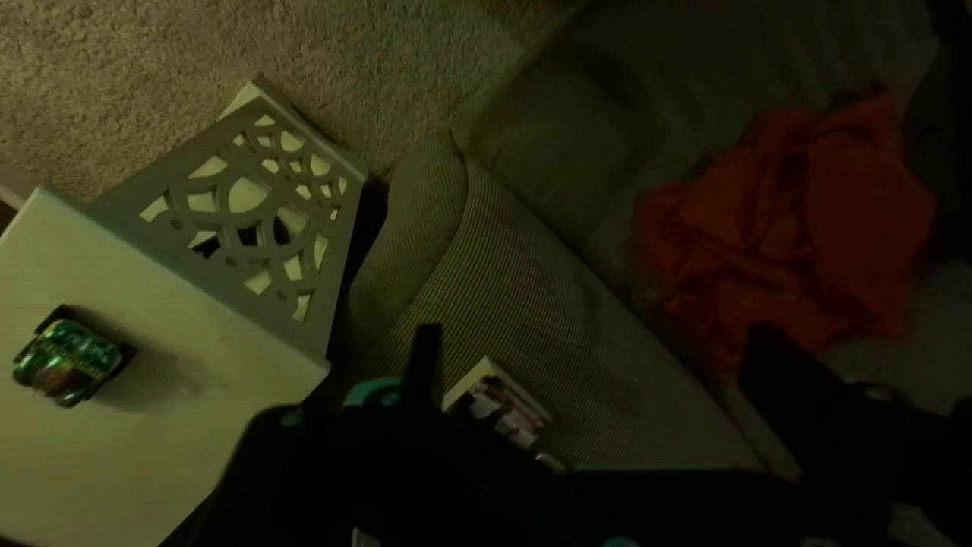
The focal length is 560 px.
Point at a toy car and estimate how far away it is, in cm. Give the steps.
Position in the image: (69, 359)
Endpoints: (49, 397), (92, 329)
Apparent size = √((92 − 49)² + (397 − 329)²) = 80 px
Real size ≈ 5.9 cm
Depth = focal length × real size / apparent size = 560 × 5.9 / 80 = 41.3 cm
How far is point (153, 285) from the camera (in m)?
0.45
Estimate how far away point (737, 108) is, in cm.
78.3
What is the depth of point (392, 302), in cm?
62.6
